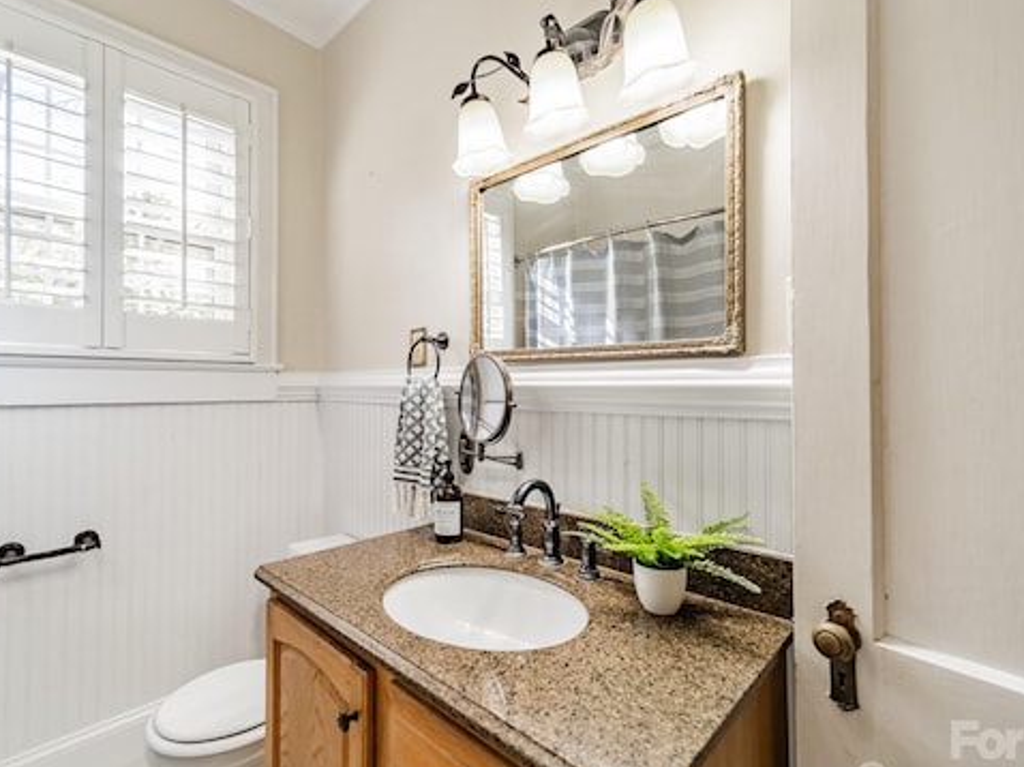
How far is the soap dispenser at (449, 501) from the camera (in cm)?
134.7
